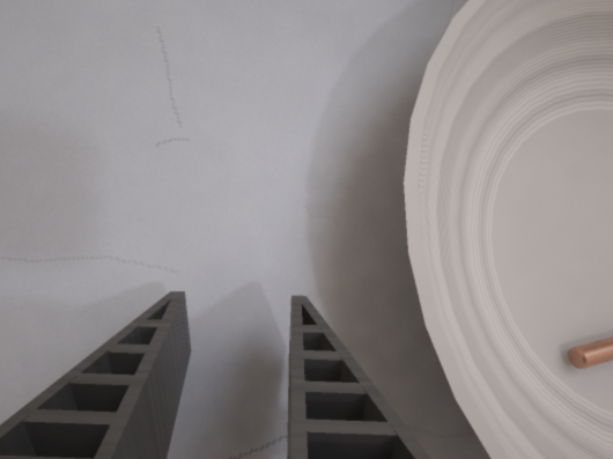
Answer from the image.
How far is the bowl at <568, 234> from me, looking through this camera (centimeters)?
approx. 14cm

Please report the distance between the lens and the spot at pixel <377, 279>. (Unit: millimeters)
approx. 123mm

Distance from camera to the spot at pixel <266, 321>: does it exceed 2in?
yes

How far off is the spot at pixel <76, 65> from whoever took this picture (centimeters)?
approx. 12cm

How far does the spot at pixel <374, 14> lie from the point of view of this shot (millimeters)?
approx. 144mm

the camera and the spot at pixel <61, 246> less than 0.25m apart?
yes

